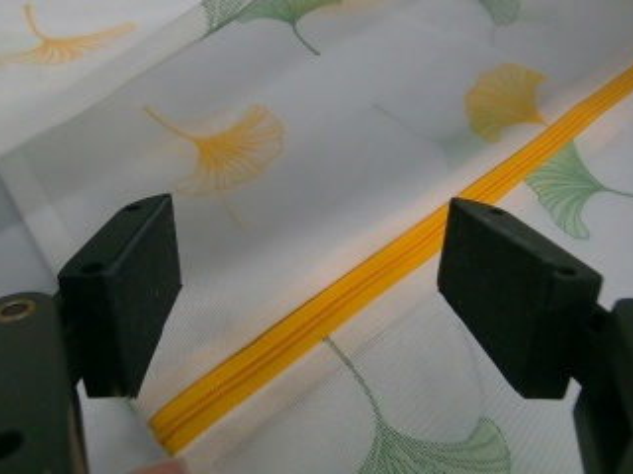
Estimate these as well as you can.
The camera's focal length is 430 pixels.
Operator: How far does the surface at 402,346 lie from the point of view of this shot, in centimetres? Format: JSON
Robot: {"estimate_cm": 13.1}
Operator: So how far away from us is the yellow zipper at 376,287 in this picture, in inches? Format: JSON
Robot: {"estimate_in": 5.6}
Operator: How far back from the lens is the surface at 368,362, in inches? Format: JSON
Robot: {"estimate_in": 5.0}
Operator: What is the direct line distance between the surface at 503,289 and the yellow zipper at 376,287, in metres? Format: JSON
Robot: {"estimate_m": 0.058}
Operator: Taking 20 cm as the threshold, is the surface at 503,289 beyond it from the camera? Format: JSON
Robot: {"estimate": false}
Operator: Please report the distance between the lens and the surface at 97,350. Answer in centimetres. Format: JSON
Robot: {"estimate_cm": 7.1}
